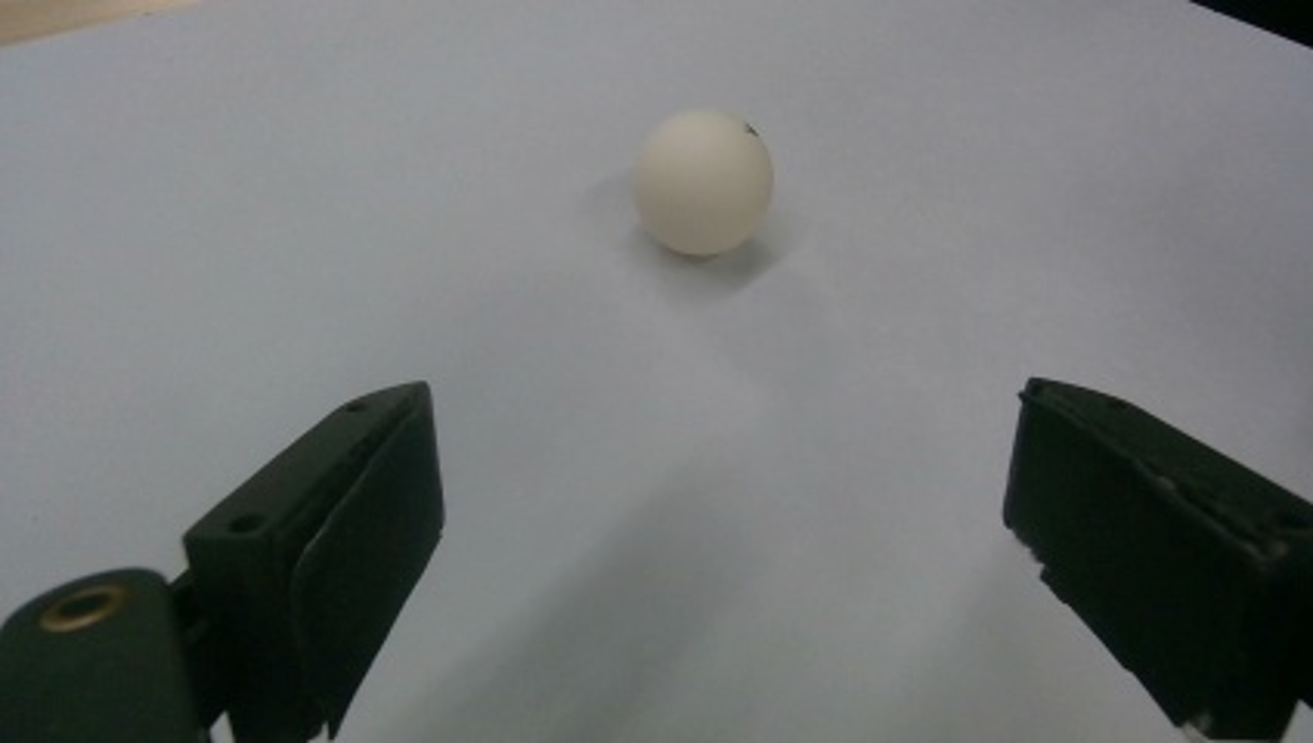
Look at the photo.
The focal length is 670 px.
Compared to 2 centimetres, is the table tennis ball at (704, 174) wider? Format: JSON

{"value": true}

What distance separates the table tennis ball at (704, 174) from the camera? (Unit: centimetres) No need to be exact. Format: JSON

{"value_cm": 17}

